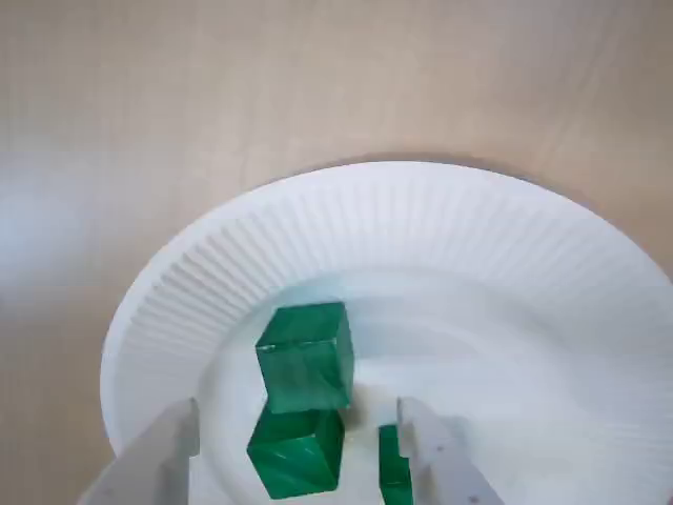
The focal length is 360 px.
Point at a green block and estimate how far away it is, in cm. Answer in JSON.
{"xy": [305, 347], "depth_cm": 8.9}
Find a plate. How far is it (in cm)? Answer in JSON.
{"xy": [503, 307], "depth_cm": 10.3}
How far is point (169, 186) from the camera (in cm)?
10.0
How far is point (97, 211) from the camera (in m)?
0.104
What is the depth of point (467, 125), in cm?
9.0
